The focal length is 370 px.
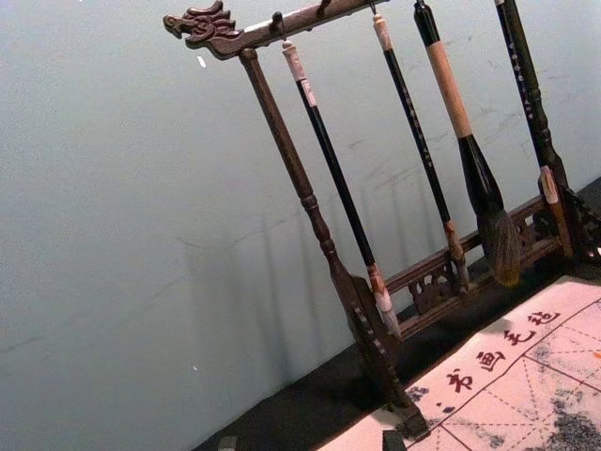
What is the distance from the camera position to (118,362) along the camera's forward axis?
347 mm

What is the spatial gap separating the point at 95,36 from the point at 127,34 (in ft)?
0.082

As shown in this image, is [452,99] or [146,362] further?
[146,362]

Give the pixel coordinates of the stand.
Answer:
[302,179]

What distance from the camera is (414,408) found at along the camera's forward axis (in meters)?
0.235

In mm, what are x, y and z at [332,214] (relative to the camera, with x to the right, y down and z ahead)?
(31, -5, 376)

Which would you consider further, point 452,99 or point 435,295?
point 435,295

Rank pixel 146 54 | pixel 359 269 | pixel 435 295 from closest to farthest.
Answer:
pixel 435 295 → pixel 146 54 → pixel 359 269

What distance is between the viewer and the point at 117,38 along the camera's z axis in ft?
1.020

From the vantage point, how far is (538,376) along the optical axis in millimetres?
224

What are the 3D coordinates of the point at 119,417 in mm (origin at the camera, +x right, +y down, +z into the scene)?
(-173, 188, 348)

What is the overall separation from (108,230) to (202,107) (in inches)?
5.58

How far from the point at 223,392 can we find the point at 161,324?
9.3cm

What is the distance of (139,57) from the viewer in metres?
0.319

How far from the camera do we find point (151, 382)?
0.354 m

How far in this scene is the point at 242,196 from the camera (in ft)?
1.191

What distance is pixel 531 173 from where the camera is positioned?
0.462m

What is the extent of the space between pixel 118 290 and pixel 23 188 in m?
0.117
